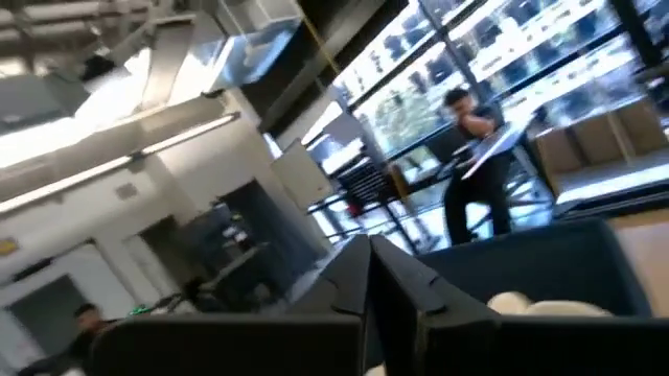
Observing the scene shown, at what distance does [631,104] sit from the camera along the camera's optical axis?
2.651 meters

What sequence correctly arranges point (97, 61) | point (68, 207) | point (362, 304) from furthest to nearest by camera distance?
1. point (68, 207)
2. point (97, 61)
3. point (362, 304)

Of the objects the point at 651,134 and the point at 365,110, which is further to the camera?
the point at 365,110

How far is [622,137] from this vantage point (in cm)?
276.9

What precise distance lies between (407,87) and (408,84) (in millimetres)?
32

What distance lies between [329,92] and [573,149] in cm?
249.1

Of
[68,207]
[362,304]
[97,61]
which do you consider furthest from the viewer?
[68,207]

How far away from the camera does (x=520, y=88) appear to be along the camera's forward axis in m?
2.958

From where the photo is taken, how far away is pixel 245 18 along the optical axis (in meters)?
3.123

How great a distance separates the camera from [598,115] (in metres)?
2.803

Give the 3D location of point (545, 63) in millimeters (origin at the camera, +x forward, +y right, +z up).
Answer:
(2756, 1710, 1059)

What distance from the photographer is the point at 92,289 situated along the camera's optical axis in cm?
342.3

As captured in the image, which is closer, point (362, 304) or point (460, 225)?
point (362, 304)

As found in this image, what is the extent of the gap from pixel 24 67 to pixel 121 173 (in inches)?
62.92

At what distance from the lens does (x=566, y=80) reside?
9.081 ft

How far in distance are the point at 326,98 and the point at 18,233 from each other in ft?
11.220

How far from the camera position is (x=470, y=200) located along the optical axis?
2959mm

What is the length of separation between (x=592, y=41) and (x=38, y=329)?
5.410m

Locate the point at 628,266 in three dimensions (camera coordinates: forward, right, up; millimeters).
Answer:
(183, 159, -41)

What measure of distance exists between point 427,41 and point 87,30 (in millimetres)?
2726

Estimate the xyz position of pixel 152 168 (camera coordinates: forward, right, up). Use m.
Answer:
(3.977, -2.194, 0.272)

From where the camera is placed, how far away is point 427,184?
2560mm
